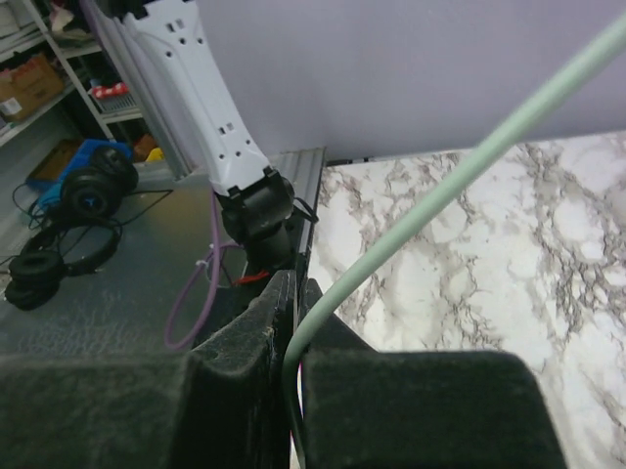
[request] What's the camera's distance to the surface at (414, 37), in cm? Digits only.
[reply] 59.7
[request] What's the camera's distance to the surface at (440, 62), in cm? Digits only.
[reply] 61.7
[request] What's the camera's distance to the surface at (36, 107), in cm? Digits only.
[reply] 195.4
